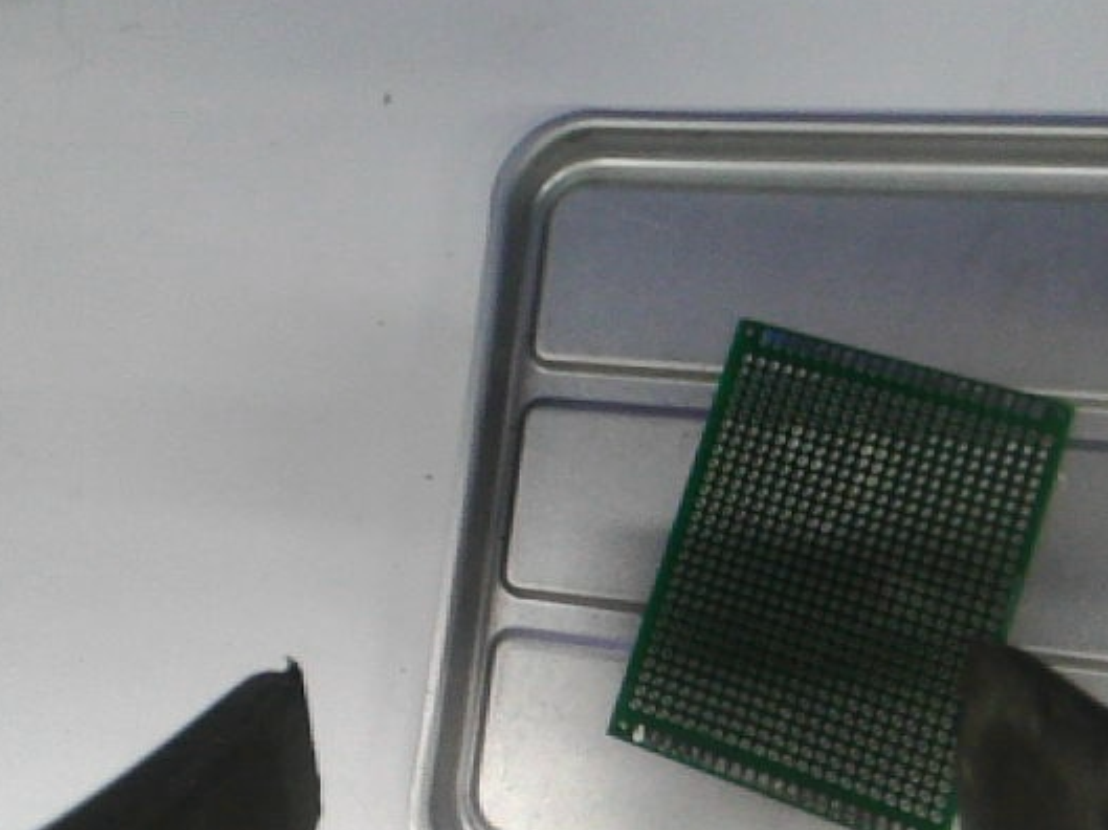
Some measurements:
Q: Suppose the thin green circuit board at pixel x=861, y=510 gets nudged to the right in the picture; would it end up more centred? Format: JSON
A: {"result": "no"}
Q: To slide the thin green circuit board at pixel x=861, y=510 away from the centre of the photo, which side of it should I push, left or right? Format: JSON
A: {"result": "left"}
